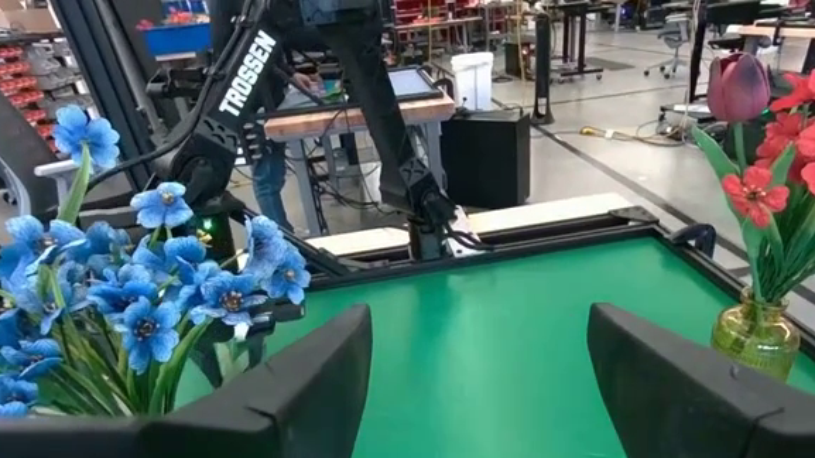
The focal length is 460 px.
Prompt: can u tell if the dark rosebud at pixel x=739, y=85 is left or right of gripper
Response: right

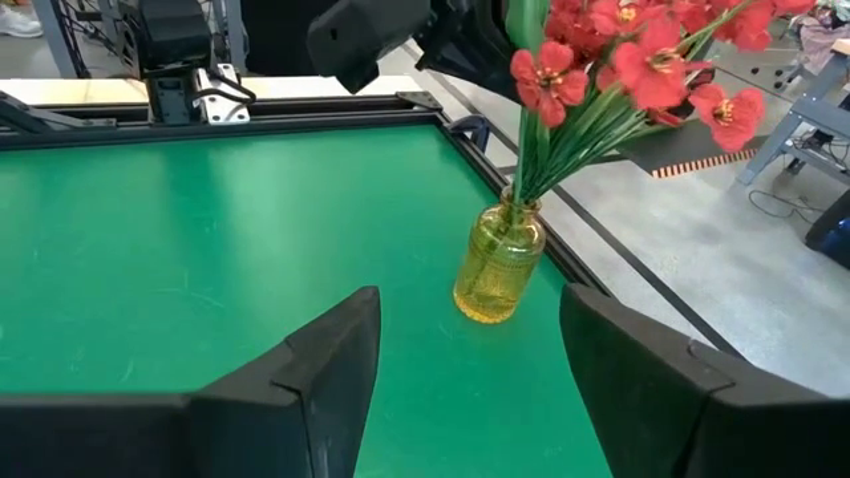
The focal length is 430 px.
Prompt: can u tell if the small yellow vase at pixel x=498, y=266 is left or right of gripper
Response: right

